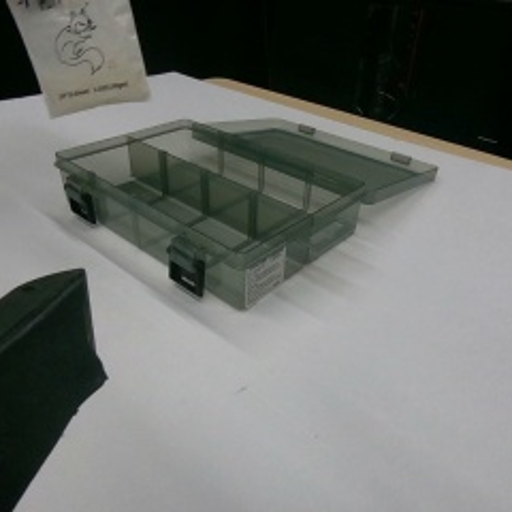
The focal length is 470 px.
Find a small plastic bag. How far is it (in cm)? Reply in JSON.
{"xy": [77, 35], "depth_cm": 28.9}
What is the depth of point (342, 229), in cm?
32.9
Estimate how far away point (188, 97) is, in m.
0.622
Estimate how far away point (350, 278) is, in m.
0.302
